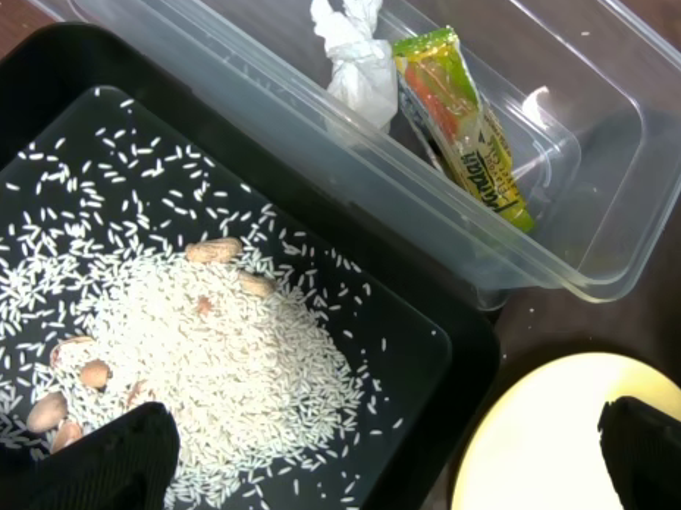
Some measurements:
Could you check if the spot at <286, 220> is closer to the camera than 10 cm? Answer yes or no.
No
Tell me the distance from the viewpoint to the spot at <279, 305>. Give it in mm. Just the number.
259
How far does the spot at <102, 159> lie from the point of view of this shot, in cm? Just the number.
25.6
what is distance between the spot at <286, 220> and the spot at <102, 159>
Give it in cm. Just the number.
9.9
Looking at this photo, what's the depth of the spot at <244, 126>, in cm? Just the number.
24.4
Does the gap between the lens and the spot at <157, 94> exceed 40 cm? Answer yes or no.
No
